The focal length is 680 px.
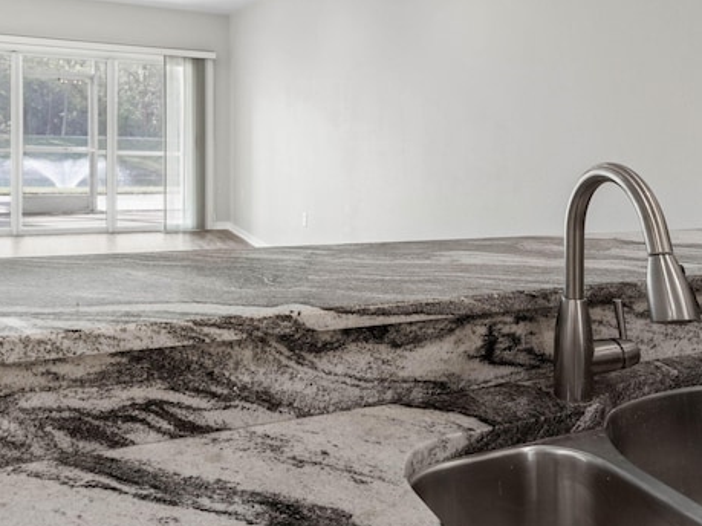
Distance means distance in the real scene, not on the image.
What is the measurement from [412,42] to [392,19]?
340mm

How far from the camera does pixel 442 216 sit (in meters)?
3.65

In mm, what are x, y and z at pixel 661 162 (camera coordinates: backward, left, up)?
(-2099, -974, 314)

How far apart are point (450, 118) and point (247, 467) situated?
3054mm

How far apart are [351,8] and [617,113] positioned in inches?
115

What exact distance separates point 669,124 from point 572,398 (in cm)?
148

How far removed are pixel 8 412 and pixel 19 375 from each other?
39 mm

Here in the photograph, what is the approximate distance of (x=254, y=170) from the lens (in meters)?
7.17

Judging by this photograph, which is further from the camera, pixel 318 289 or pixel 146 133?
pixel 146 133

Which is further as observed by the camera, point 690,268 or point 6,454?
point 690,268

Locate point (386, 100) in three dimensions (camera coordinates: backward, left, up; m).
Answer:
(-4.29, -0.22, 1.03)

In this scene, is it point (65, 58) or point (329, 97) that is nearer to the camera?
point (329, 97)

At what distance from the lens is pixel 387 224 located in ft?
14.1

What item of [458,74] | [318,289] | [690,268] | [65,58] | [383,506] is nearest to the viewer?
[383,506]

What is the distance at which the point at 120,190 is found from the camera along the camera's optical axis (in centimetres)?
776

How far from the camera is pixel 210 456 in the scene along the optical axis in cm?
75

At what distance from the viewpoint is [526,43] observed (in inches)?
115

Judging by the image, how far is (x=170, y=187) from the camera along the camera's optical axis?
25.8ft

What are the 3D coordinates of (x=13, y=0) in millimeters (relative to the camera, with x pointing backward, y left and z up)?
(-7049, 3430, 2666)

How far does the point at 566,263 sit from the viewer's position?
88cm

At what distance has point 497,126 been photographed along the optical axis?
3142 mm

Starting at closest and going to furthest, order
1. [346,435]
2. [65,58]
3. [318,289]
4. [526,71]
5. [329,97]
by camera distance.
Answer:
[346,435]
[318,289]
[526,71]
[329,97]
[65,58]

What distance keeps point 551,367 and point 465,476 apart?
0.95 feet
